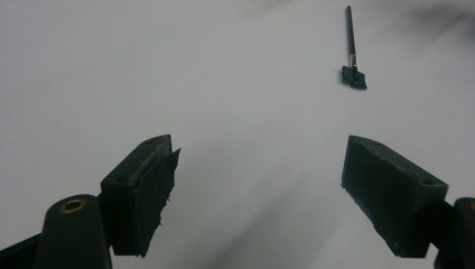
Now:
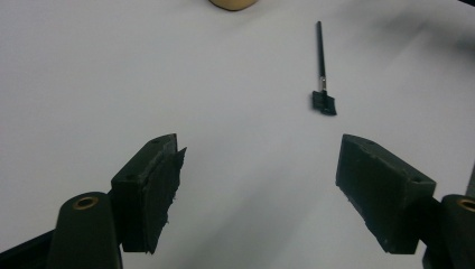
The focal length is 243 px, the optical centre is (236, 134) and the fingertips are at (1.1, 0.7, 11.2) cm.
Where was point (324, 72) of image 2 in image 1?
[354, 51]
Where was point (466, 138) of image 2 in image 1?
out of view
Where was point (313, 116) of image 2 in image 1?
[341, 89]
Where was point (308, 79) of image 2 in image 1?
[337, 55]
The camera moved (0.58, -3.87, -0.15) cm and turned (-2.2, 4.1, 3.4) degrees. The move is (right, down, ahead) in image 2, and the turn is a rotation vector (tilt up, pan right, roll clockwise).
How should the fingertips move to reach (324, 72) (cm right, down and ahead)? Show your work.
Match in image 1: (354, 51)
Lens distortion: small
Corrected for the turn = (354, 51) rotated by (2.2, -4.1, -3.4) degrees = (329, 37)
Disparity in y = 37 - 72 = -35 px
Pixels from centre = 37 - 134 = -97 px
Depth = (focal length * move down - pixels from centre * move ahead) / disparity = (243 * (-3.87) - (-97) * (-0.15)) / (-35) = (-940.41 - 14.55) / (-35) = -954.96 / (-35) = 27.3 cm
Right of the camera = (x - centre x) * depth / focal length = (324 - 236) * 27.3 / 243 = 9.9 cm
Down from the camera = (y - centre y) * depth / focal length = (72 - 134) * 27.3 / 243 = -7.0 cm
From the fingertips = (right, down, depth) - fingertips = (9.9, -7.0, 27.3) - (1.1, 0.7, 11.2) = (8.8, -7.7, 16.1) cm
Between the fingers? no
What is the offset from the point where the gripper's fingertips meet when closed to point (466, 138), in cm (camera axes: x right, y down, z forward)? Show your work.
Match in image 1: out of view, so can't triangulate
Depth by eye ~ 23.4 cm
Right of the camera ~ 22.4 cm
Down from the camera ~ 0.4 cm
From the fingertips = (right, down, depth) - fingertips = (22.4, 0.4, 23.4) - (1.1, 0.7, 11.2) = (21.3, -0.3, 12.2) cm
Between the fingers? no
